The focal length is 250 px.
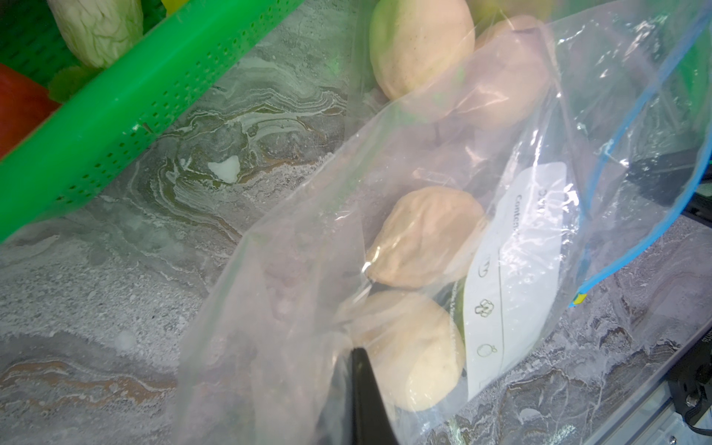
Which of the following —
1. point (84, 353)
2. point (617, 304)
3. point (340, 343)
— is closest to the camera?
point (340, 343)

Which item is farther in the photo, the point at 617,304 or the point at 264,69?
the point at 617,304

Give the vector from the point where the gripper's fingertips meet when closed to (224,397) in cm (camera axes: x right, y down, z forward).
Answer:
(-9.2, 6.9, 8.3)

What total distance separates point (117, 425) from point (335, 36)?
307 millimetres

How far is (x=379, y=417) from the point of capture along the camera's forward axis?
6.3 centimetres

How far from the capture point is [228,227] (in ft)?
0.60

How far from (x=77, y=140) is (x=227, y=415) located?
18.1cm

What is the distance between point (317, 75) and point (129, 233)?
173mm

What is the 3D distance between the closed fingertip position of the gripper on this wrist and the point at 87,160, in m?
0.12

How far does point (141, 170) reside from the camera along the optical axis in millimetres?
170

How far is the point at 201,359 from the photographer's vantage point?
0.18 meters

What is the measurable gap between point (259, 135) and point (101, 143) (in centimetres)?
10.9

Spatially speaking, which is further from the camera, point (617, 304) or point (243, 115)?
point (617, 304)

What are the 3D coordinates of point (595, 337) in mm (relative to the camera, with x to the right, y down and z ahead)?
(275, 127, 283)

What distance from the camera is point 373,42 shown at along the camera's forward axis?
17.7 cm

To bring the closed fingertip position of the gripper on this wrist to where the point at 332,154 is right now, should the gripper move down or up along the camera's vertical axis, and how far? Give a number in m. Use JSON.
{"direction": "up", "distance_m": 0.099}

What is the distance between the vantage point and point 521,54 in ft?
0.55

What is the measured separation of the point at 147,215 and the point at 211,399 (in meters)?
0.13

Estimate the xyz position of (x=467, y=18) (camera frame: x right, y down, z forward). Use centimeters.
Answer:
(7.3, -12.0, 16.0)

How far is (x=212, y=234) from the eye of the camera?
18.1 centimetres

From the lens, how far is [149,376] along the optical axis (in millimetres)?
170

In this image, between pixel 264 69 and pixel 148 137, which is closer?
pixel 148 137

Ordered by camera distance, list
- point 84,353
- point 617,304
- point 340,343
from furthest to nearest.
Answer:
1. point 617,304
2. point 84,353
3. point 340,343

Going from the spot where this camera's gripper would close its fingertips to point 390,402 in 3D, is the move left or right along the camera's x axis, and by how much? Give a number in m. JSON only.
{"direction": "right", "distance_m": 0.019}

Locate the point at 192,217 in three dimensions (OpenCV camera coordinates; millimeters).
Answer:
(-115, -1, 178)

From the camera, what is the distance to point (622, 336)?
0.968 feet

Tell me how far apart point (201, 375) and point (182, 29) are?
19.4 centimetres
